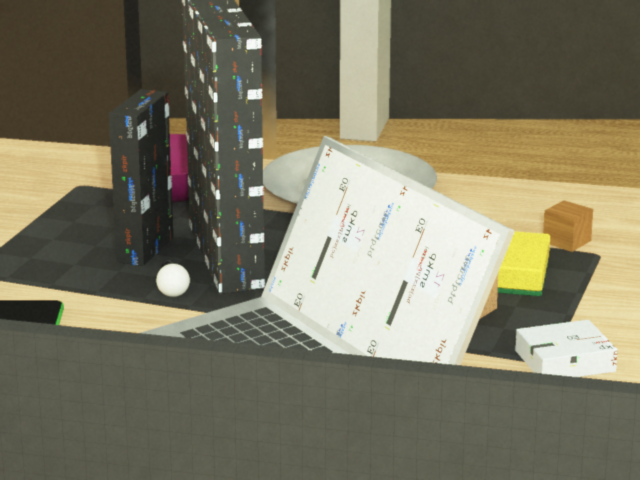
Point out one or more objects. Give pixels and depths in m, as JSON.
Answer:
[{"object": "bulb", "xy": [172, 279], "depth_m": 1.977}, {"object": "sponge", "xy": [524, 264], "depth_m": 2.001}]

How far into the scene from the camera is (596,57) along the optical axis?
474.4 centimetres

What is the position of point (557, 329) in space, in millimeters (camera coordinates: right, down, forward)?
(253, 95, 1864)

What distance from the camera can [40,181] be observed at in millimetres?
2324

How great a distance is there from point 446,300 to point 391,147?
2882 mm

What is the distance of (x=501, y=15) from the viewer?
4.698 meters

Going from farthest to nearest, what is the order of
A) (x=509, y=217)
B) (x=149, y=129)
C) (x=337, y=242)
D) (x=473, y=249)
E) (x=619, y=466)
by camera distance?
(x=509, y=217), (x=149, y=129), (x=337, y=242), (x=473, y=249), (x=619, y=466)

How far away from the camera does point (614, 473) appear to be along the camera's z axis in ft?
4.843

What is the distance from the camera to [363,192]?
187.8cm

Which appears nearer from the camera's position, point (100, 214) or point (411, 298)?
point (411, 298)

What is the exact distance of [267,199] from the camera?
2.267 meters

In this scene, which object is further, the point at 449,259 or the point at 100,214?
the point at 100,214

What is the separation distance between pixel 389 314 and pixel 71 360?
0.394 metres

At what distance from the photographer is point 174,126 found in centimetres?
476.5

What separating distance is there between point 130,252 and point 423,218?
0.431m

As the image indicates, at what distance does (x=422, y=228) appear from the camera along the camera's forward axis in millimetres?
1799

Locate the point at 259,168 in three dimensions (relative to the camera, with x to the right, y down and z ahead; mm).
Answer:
(-68, -80, 1956)

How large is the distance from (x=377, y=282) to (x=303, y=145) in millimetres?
2815
